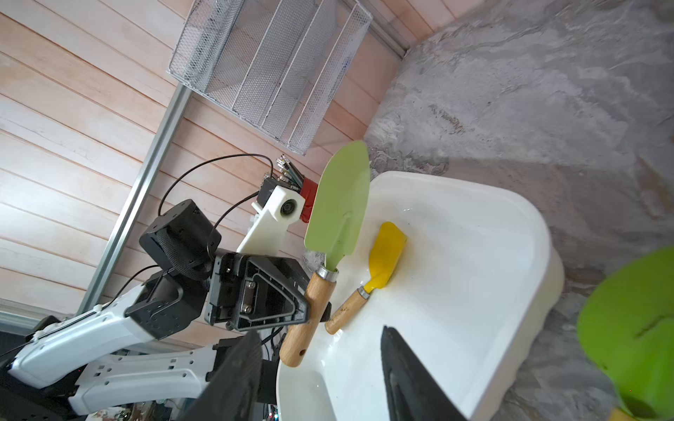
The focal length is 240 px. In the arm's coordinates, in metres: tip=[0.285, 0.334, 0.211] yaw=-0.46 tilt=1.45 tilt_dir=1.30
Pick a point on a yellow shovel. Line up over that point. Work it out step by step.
Yellow shovel: pixel (387, 251)
Going straight down, the gripper lands at: (554, 417)
Error right in the picture ≈ -0.083 m
Error up in the picture ≈ 0.184 m
Picture right, in the arm's axes = (cos(yaw), sin(yaw)) = (cos(-0.46), sin(-0.46)) = (0.896, -0.444)
Picture up, in the arm's axes = (-sin(yaw), cos(yaw)) = (0.444, 0.896)
Move = error right * picture right + error up * picture up = -0.083 * (0.896, -0.444) + 0.184 * (0.444, 0.896) = (0.007, 0.202) m
New position = tip + move = (0.285, 0.334) + (0.007, 0.202) = (0.292, 0.536) m
Distance to move = sqrt(0.007^2 + 0.202^2) = 0.202 m
Already lined up (within 0.02 m)? 0.202 >= 0.02, so no
